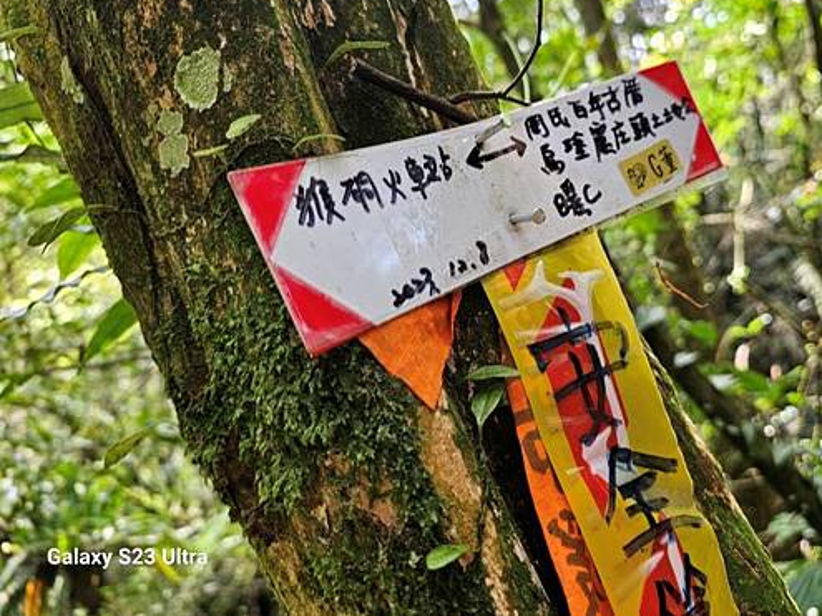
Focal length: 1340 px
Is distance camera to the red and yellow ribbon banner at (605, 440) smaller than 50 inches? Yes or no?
Yes.
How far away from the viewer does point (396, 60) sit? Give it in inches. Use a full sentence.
From the viewpoint of this photo, point (396, 60) is 35.3 inches away.
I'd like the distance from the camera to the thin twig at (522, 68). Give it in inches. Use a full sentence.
Relative to the camera, the thin twig at (522, 68) sits at a depth of 36.9 inches.
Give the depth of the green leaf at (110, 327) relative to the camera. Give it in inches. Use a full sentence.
Relative to the camera, the green leaf at (110, 327) sits at a depth of 41.7 inches.
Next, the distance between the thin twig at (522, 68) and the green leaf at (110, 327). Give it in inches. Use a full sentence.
The estimated distance from the green leaf at (110, 327) to the thin twig at (522, 68) is 15.6 inches.
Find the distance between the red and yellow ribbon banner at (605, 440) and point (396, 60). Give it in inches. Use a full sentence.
Between the red and yellow ribbon banner at (605, 440) and point (396, 60), the distance is 11.3 inches.
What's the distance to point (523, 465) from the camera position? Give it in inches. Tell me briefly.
Point (523, 465) appears at a camera distance of 32.9 inches.
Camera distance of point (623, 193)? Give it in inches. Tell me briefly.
Point (623, 193) has a depth from the camera of 37.4 inches.
